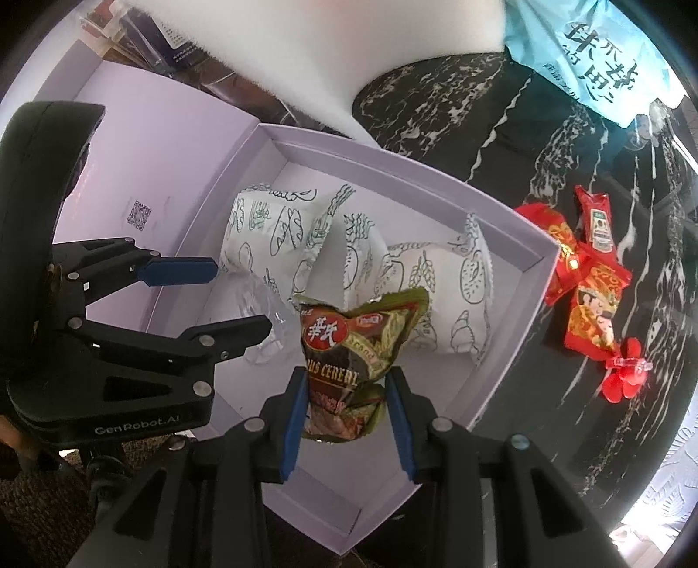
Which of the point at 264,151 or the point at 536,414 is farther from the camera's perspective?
the point at 264,151

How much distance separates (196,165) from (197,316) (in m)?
0.131

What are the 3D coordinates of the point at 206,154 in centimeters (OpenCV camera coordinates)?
(-10.7, -10.9, 15.9)

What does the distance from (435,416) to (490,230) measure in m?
0.114

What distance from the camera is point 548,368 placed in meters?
0.143

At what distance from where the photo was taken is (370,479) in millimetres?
168

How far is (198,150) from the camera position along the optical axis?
0.156m

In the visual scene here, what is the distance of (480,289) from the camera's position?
0.127 metres

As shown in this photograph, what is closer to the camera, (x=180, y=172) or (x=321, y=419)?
(x=321, y=419)

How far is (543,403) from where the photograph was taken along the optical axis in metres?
0.141

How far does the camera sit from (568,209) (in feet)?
0.462

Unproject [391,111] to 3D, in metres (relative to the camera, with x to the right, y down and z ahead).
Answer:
(0.038, -0.170, 0.196)

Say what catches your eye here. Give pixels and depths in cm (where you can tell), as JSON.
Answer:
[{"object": "blue bag", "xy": [602, 57]}, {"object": "green-brown cereal packet", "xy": [349, 345], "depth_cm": 9.6}, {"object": "red flower clip", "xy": [624, 372]}, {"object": "white foam sheet", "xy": [306, 44]}]

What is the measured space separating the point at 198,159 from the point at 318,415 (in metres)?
0.190

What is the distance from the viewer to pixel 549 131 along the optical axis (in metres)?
0.150

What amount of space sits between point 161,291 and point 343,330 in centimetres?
15.8

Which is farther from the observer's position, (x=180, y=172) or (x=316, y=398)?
(x=180, y=172)

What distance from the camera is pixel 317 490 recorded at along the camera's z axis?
167 millimetres
